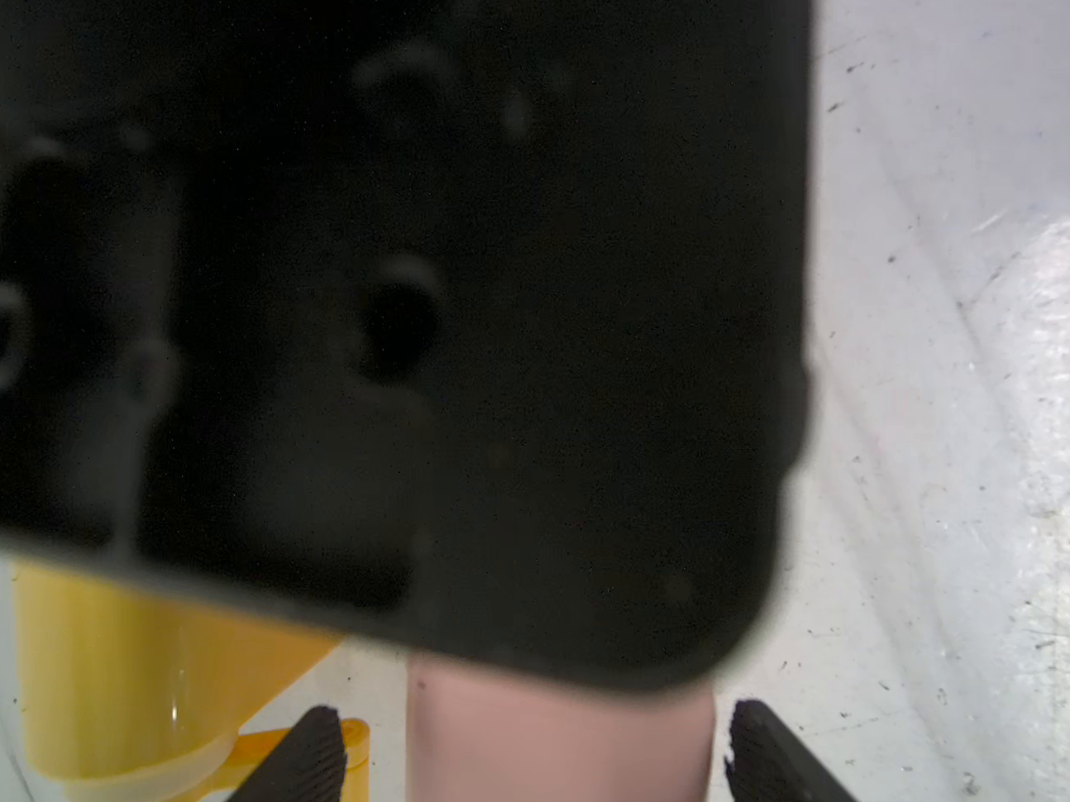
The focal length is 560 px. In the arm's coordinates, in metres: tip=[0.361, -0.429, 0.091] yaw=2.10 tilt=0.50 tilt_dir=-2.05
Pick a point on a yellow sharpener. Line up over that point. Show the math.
Yellow sharpener: at (147, 675)
Going straight down, the gripper lands at: (570, 581)
Gap right in the image ≈ -0.074 m
Gap up in the image ≈ 0.000 m
Image right, in the arm's axes = (cos(yaw), sin(yaw)) = (cos(2.10), sin(2.10)) = (-0.505, 0.863)
Image up, in the arm's axes = (-sin(yaw), cos(yaw)) = (-0.863, -0.505)
Move = gap right × image right + gap up × image up = -0.074 × (-0.505, 0.863) + 0.000 × (-0.863, -0.505) = (0.037, -0.064) m
Target = tip + move = (0.361, -0.429) + (0.037, -0.064) = (0.398, -0.493) m
Length of the move = √(0.037² + (-0.064)²) = 0.074 m
Lined up to begin with (within 0.02 m)? 0.074 ≥ 0.02, so no
